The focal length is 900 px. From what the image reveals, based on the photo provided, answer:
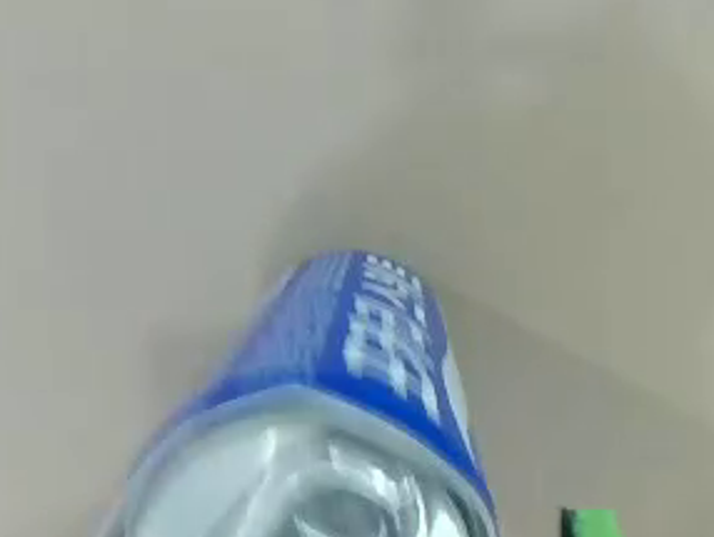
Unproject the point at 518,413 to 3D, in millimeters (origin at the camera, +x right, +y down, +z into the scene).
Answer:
(44, 39, 241)

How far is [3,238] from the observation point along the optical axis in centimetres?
23.6

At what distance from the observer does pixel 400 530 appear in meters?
0.103

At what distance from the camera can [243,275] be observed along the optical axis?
0.236 metres

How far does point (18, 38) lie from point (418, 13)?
0.106 meters

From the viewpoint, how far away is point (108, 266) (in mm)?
237

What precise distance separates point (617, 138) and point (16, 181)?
6.33 inches

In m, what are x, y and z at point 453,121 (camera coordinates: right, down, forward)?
(0.025, -0.038, 0.227)

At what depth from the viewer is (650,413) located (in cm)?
23.9

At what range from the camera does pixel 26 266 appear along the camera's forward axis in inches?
9.34

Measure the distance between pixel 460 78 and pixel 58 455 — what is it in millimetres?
153

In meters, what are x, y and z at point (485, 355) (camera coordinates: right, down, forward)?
(0.034, 0.023, 0.238)

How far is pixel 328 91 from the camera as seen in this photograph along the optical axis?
0.745 feet

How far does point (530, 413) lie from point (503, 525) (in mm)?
35

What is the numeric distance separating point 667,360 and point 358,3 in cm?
12.6

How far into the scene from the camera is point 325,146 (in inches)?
9.04

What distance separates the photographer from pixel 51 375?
243 mm

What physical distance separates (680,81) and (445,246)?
0.250 feet
